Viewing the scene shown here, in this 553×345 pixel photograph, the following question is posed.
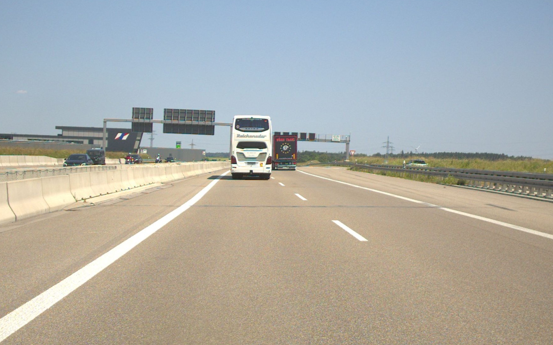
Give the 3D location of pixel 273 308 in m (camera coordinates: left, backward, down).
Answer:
(0.03, -10.88, 1.36)

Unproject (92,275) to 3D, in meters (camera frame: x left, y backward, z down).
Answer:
(2.31, -13.65, 1.29)

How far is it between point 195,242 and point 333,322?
907 cm

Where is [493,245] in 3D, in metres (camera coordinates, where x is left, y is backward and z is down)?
(-3.75, -18.80, 1.26)

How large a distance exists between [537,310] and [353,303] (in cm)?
187

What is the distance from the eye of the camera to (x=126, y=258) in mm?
15915

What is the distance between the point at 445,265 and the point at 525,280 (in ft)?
6.28

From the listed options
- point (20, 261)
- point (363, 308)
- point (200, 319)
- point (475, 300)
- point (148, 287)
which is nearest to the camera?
point (200, 319)

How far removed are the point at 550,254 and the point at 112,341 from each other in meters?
10.2

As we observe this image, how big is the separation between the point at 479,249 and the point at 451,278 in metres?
4.46

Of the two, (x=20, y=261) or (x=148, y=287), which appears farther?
(x=20, y=261)

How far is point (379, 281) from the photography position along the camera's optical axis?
1331 centimetres

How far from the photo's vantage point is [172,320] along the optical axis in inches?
396

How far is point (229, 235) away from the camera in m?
20.6

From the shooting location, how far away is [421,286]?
42.2 feet

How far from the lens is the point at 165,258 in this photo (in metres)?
15.9

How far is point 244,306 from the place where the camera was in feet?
36.1

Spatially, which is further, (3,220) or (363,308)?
(3,220)

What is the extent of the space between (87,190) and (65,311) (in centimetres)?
2141

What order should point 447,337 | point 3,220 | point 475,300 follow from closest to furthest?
point 447,337 < point 475,300 < point 3,220

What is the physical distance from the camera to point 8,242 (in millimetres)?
18317

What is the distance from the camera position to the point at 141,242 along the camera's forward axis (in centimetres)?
1869
